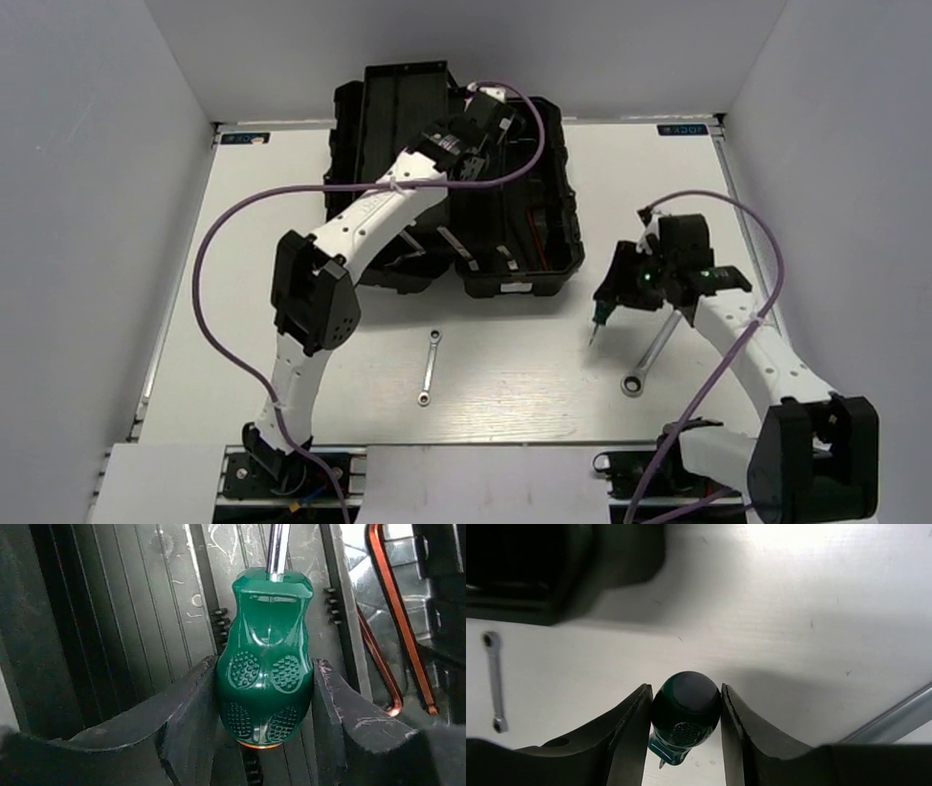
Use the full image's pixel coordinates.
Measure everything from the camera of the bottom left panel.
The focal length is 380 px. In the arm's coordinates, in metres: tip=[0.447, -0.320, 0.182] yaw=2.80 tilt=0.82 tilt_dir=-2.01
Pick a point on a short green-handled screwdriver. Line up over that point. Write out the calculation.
Short green-handled screwdriver: at (265, 641)
Where the gripper would land: (266, 666)
Error right in the picture: about -0.002 m
Error up in the picture: about 0.013 m
Picture right, in the arm's axes = (cos(yaw), sin(yaw)) = (cos(2.80), sin(2.80)) = (-0.942, 0.335)
Picture up, in the arm's axes = (-sin(yaw), cos(yaw)) = (-0.335, -0.942)
Move = error right * picture right + error up * picture up = -0.002 * (-0.942, 0.335) + 0.013 * (-0.335, -0.942) = (-0.002, -0.013) m
Goal = tip + move = (0.447, -0.320) + (-0.002, -0.013) = (0.445, -0.333) m
Distance to move = sqrt((-0.002)^2 + (-0.013)^2) = 0.013 m
Lined up before the move (within 0.02 m)? 0.013 < 0.02, so yes
